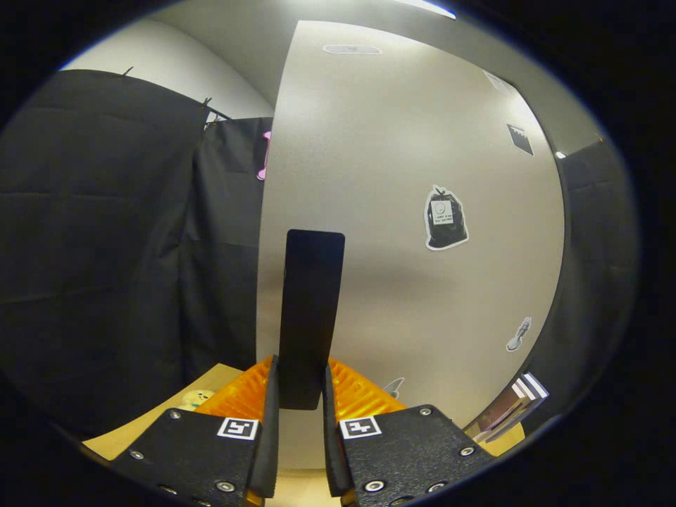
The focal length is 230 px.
### Depth reading at the spot at pixel [244, 415]? No need to be exact. Tell me briefly.
68 millimetres from the camera.

### Work out how far the spot at pixel [458, 212] is from the camera's viewpoint. No need to be exact. Tell me briefly.
Around 170 millimetres.

### 400 millimetres — is the spot at pixel [206, 297] closer than that to the camera?
no

